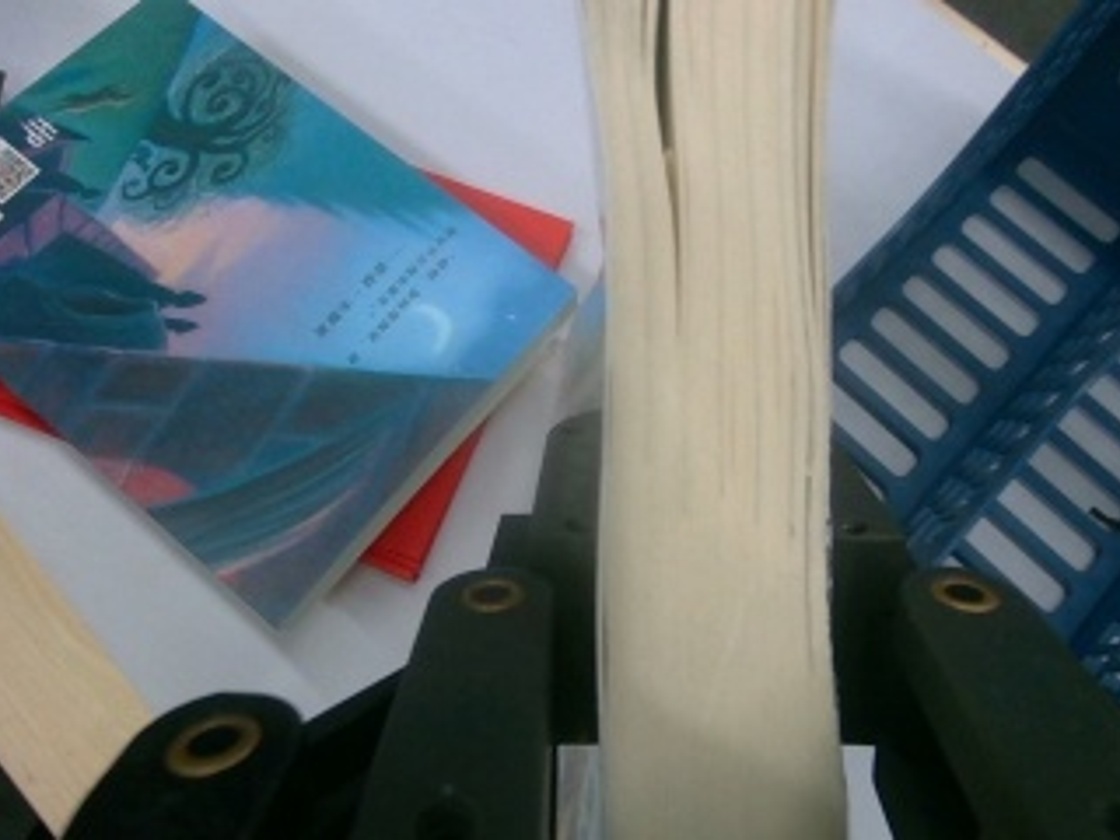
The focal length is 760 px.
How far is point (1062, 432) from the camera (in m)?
0.339
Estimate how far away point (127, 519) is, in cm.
31.5
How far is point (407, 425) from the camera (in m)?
0.285
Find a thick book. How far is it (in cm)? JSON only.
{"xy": [253, 313], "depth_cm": 29.4}
